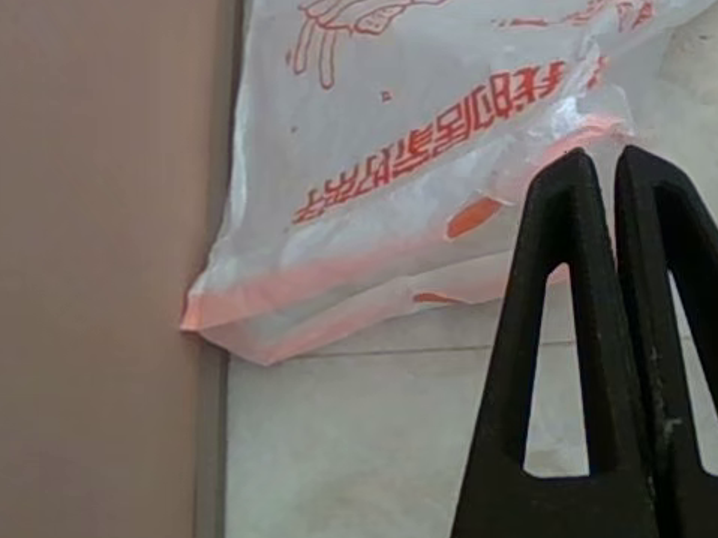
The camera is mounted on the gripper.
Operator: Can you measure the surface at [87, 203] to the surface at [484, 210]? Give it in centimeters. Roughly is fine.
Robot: 18
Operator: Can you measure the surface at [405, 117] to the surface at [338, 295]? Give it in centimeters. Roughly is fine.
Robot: 10
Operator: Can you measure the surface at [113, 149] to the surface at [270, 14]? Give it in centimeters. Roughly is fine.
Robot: 24
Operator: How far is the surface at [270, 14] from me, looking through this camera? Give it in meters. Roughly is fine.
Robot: 0.69
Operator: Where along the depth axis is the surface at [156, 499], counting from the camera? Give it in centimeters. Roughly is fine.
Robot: 53
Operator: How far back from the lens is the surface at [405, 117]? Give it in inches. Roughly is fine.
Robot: 21
